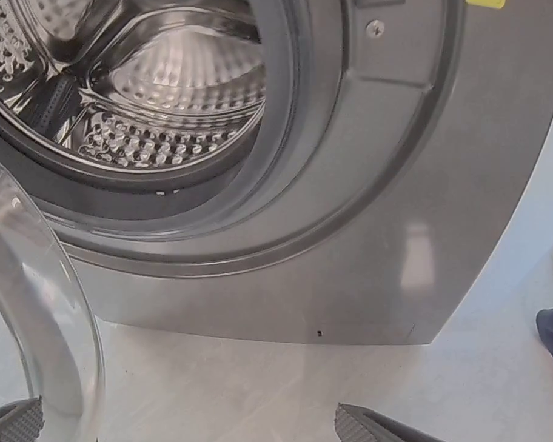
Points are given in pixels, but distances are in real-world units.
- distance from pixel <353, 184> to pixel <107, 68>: 0.430 m.
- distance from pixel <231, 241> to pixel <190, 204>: 0.052 m.
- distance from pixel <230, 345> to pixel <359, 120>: 0.443 m.
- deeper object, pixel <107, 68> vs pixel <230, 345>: Pixel <230, 345>.
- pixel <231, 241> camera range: 0.280 m.
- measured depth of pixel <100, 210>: 0.273 m.
